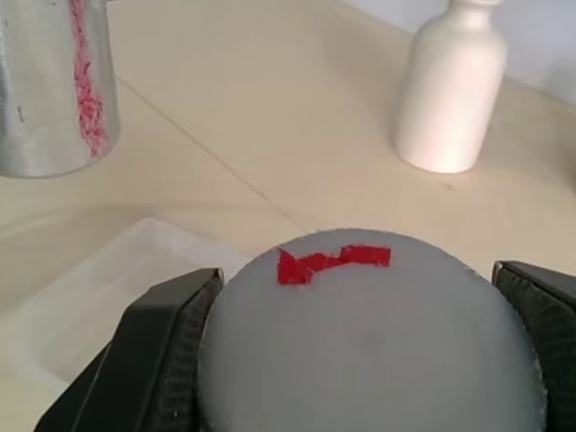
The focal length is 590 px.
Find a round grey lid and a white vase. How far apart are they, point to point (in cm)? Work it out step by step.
Round grey lid: at (372, 390), depth ≈ 7.5 cm
White vase: at (459, 54), depth ≈ 47.3 cm
Offset in the image plane ≈ 20.1 cm
Depth offset = 47.3 - 7.5 = 39.8 cm
Total distance = sqrt(offset in the image plane^2 + depth offset^2) = sqrt(20.1^2 + 39.8^2) = 44.6 cm
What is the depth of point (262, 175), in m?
0.48
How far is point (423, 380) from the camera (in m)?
0.08
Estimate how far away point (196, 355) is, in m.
0.08
